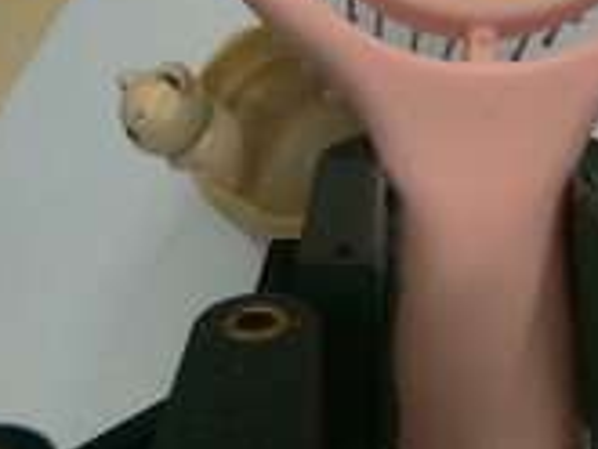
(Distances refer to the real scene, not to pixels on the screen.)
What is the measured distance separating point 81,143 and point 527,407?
31.9 cm

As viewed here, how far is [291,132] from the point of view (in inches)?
10.82

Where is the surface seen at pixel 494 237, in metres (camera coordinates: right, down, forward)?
(0.020, 0.001, 0.080)

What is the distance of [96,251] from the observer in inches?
13.62

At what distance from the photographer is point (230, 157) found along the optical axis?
0.243 m

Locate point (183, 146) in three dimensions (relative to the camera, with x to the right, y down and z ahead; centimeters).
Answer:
(-3.3, -2.3, 23.6)

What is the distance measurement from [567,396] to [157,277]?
0.261m

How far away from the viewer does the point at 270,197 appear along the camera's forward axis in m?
0.258

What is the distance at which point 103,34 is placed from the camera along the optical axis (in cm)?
39.2

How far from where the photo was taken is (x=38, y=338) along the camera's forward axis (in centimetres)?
34.0

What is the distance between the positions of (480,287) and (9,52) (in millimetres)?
418

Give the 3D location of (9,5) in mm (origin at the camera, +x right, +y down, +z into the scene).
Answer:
(-163, -126, 462)

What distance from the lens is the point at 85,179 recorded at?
362 millimetres

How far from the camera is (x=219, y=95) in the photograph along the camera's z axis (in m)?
0.264

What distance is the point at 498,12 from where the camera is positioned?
0.262 feet

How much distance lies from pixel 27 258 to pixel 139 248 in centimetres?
5.4
